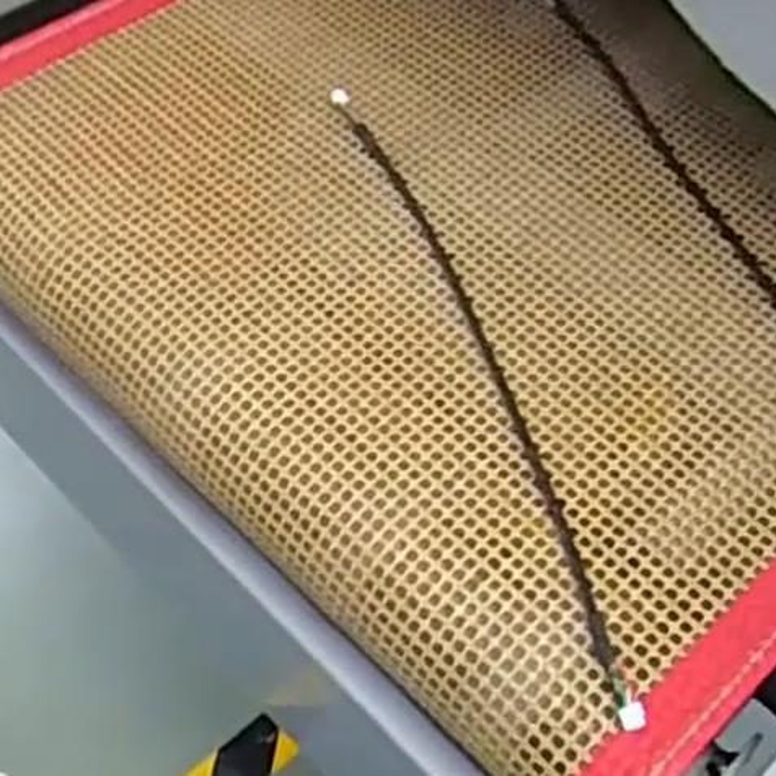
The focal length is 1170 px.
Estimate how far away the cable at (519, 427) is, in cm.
41.3
